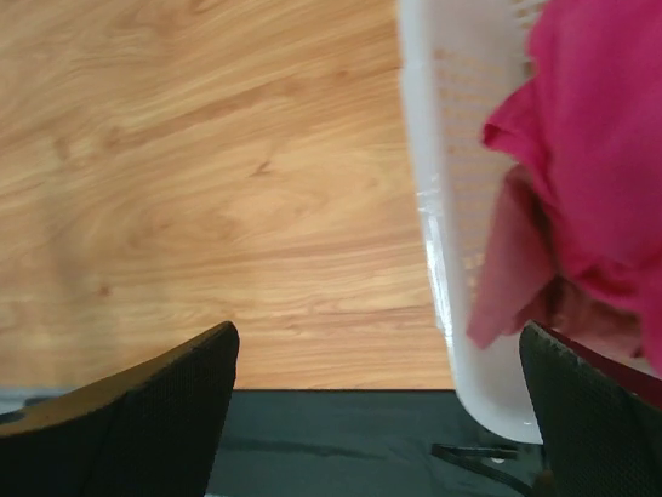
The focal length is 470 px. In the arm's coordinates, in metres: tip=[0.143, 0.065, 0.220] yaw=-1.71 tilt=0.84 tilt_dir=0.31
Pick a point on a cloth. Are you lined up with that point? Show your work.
Cloth: pixel (639, 130)
Going straight down, the gripper lands at: (471, 282)
Gap right in the image: about 0.073 m
Gap up in the image: about 0.070 m
Image right, in the arm's axes = (cos(yaw), sin(yaw)) = (cos(-1.71), sin(-1.71)) = (-0.139, -0.990)
Image up, in the arm's axes = (-sin(yaw), cos(yaw)) = (0.990, -0.139)
Move = gap right * image right + gap up * image up = 0.073 * (-0.139, -0.990) + 0.070 * (0.990, -0.139) = (0.059, -0.082) m
Goal = tip + move = (0.143, 0.065) + (0.059, -0.082) = (0.202, -0.017) m
Distance to move = sqrt(0.059^2 + (-0.082)^2) = 0.101 m
Lined up (within 0.02 m)? 0.101 >= 0.02, so no
